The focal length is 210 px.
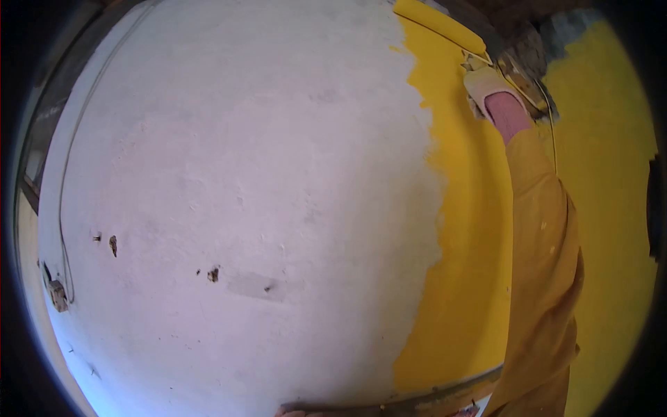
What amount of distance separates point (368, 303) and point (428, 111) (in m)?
0.303

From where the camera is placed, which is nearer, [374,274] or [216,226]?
[216,226]

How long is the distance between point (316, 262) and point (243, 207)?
0.110 meters

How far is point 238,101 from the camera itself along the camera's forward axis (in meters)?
0.239

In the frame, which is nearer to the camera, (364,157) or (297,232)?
(297,232)

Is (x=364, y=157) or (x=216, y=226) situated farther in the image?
(x=364, y=157)

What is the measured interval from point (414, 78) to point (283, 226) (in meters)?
0.323

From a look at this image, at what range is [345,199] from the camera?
263 mm

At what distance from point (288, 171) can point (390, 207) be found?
0.454 feet

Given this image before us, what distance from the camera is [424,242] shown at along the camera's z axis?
0.279 metres

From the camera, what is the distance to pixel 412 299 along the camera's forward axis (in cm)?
26.8

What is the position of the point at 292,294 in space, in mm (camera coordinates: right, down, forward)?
(-55, 103, 238)

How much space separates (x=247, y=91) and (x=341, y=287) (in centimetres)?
28.9

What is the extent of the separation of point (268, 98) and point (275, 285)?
0.241m

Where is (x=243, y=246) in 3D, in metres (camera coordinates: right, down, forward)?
(-0.111, 0.045, 0.233)

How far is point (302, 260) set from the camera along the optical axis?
0.246 meters

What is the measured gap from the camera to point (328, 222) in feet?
0.837

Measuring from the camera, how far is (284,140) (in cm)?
25.1

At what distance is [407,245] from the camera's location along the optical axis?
274 mm

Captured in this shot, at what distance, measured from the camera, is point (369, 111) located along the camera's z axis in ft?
0.924

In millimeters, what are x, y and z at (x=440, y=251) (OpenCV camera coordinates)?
(151, 63, 282)
